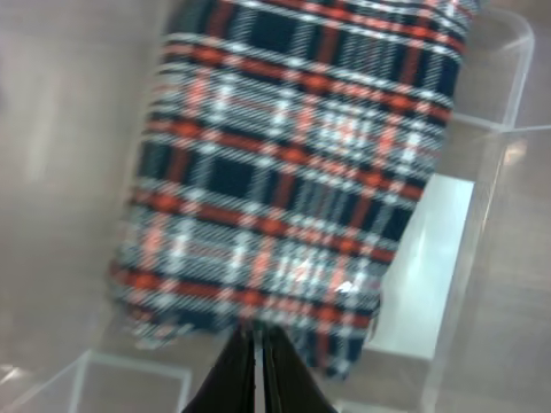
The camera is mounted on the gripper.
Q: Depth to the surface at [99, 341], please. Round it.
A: Roughly 24 cm.
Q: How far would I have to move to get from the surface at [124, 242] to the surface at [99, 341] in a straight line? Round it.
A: My estimate is 11 cm.
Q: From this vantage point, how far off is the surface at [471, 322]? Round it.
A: I'd say 26 cm.
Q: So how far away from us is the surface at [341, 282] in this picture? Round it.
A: About 18 cm.
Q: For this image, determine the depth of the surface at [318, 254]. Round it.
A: It's 18 cm away.
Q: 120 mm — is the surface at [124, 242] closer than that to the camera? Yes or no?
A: No.
